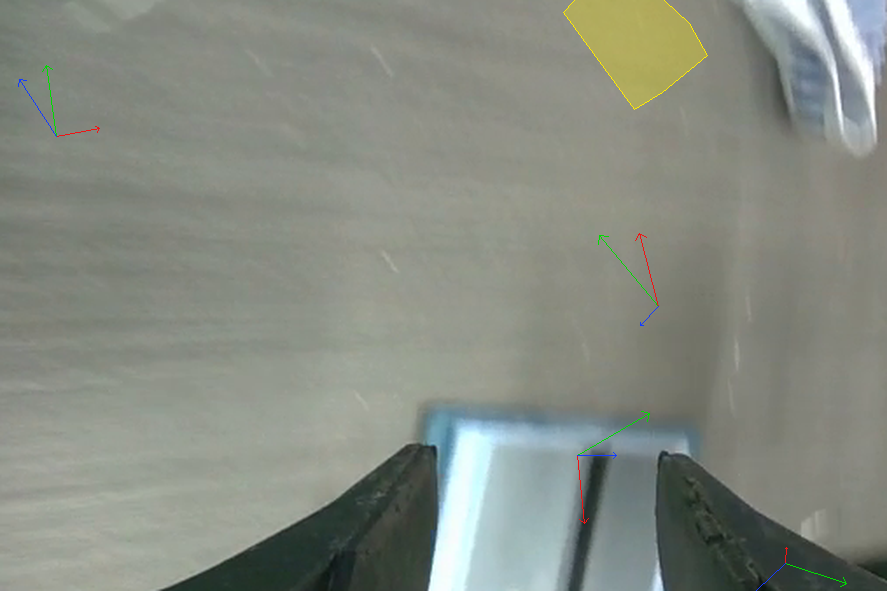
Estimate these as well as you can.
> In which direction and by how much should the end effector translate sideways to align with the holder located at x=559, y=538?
I'd say 4 mm to the right.
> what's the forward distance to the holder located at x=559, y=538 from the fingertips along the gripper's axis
Approximately 77 mm.
